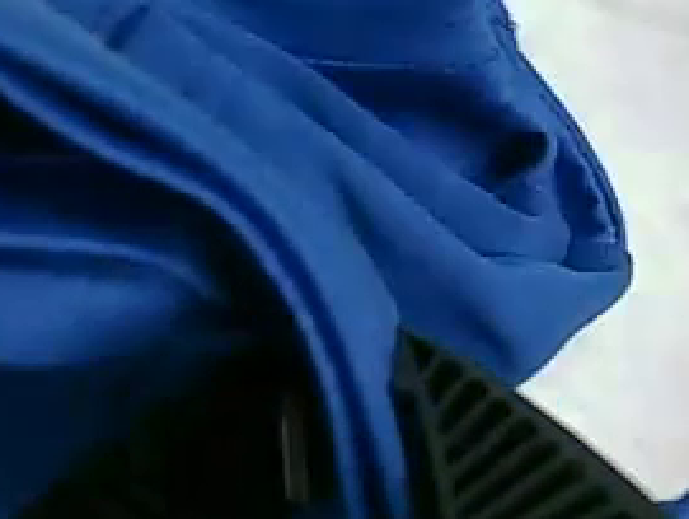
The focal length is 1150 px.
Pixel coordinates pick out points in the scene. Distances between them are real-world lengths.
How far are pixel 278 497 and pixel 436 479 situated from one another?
16mm

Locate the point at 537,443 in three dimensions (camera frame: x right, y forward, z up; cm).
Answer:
(1.8, 10.8, -1.7)

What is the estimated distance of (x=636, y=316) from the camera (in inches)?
8.26

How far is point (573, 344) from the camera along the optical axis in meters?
0.21

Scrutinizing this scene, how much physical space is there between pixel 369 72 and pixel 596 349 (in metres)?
0.07

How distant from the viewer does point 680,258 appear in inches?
8.14

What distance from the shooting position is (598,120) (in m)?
0.20

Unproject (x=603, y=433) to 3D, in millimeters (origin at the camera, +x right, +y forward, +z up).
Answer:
(49, 216, -33)

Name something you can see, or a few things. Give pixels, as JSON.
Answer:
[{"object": "blue shirt", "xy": [87, 166]}]

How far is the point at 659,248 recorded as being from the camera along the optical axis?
0.21m

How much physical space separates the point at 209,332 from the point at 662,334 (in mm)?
114

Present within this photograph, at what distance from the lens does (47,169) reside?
11.4 cm

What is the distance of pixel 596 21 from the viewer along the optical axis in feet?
0.65

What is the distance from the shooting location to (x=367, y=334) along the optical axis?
12.1 centimetres
